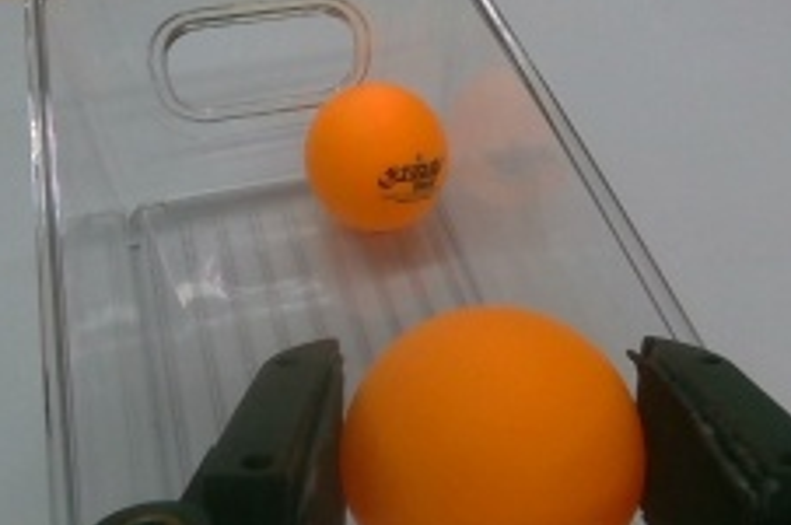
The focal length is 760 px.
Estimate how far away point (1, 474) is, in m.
0.185
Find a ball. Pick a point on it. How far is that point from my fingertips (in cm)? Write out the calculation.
Where the fingertips would meet: pixel (481, 404), depth ≈ 11.4 cm
Ball: pixel (491, 456), depth ≈ 8.1 cm
Ahead = object depth - fingertip depth = 8.1 - 11.4 = -3.3 cm
Right of the fingertips ≈ -0.2 cm
Down from the fingertips ≈ 0.4 cm
Distance = √(ahead² + right² + down²) = √((-3.3)² + (-0.2)² + 0.4²) = 3.3 cm
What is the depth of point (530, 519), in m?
0.082
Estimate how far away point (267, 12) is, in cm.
19.0
